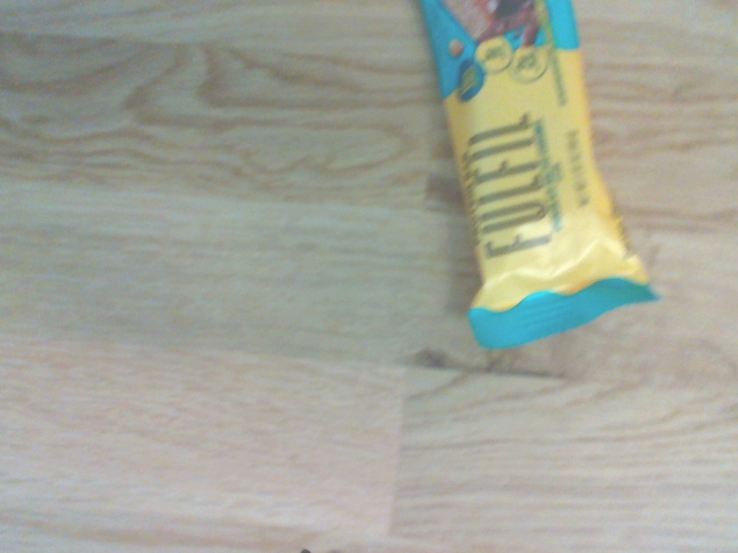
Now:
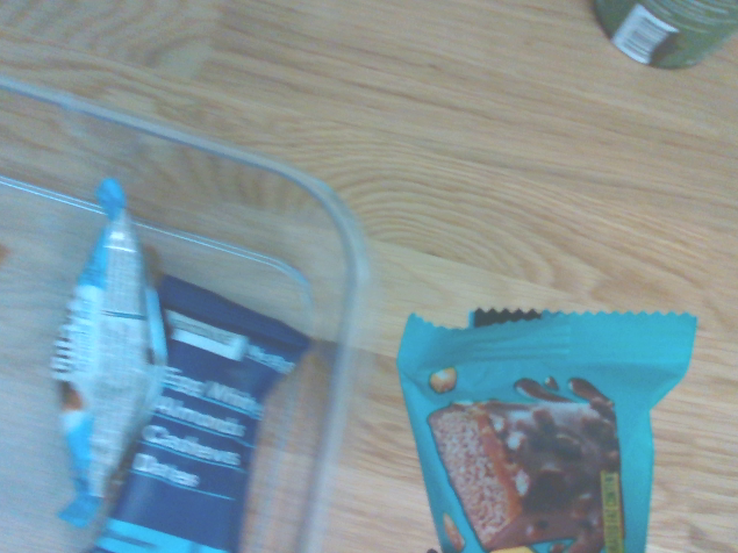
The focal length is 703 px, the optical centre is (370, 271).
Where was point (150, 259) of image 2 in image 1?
out of view
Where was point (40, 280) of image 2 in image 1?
out of view
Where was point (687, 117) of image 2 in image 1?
out of view
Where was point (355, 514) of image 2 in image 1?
[28, 230]
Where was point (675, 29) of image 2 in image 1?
out of view
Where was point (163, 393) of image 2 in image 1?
out of view
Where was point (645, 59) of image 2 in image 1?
out of view
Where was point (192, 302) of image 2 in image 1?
out of view
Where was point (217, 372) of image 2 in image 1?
out of view
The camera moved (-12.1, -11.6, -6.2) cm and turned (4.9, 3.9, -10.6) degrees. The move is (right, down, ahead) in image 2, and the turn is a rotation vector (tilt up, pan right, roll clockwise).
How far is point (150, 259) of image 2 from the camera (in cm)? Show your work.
In image 1: out of view, so can't triangulate
Depth by eye ≈ 30.4 cm
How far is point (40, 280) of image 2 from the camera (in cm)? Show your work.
In image 1: out of view, so can't triangulate
Depth by eye ≈ 29.6 cm
